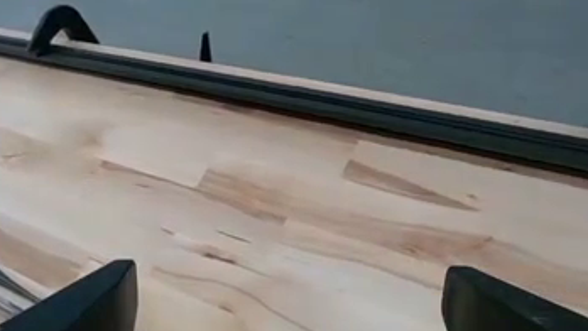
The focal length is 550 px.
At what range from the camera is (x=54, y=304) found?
0.256ft

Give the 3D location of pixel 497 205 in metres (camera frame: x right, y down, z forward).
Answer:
(0.144, 0.029, 0.405)

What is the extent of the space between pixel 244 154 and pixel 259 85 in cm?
7.0

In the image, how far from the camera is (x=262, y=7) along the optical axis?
2.06 m

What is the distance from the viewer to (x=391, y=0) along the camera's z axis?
6.308ft

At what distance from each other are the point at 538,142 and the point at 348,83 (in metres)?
1.33

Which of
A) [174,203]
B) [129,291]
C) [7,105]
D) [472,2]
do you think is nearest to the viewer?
[129,291]

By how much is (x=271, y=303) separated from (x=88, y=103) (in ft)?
1.05

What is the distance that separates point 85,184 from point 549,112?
1.32 m

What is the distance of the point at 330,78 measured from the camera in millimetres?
1754

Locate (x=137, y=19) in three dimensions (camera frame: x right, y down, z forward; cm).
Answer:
(-63.9, -59.4, 220.9)

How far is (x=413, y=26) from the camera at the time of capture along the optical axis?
5.979ft

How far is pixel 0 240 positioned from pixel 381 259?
1.152 ft

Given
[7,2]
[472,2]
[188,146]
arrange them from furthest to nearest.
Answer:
[7,2] → [472,2] → [188,146]

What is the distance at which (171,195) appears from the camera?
0.48 meters

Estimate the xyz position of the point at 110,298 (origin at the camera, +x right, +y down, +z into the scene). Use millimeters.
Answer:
(-30, 21, 85)

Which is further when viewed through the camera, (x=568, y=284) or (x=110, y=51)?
(x=110, y=51)

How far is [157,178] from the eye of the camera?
1.620 feet

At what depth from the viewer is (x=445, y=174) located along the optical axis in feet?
1.41

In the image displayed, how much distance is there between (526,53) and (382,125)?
1.35 metres

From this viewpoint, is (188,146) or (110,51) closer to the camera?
(188,146)

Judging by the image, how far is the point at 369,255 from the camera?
1.322 feet

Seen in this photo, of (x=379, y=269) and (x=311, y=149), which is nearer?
(x=379, y=269)
